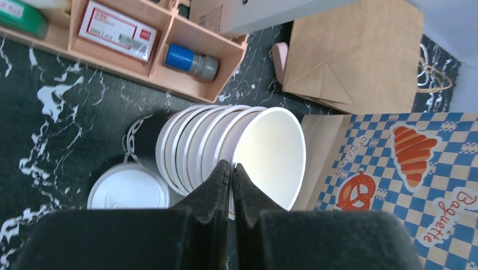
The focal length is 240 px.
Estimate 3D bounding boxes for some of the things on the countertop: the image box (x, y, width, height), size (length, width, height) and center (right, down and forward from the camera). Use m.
pink object: [271, 42, 18, 42], [0.058, 0.020, 0.023], [0.061, -0.111, 0.383] m

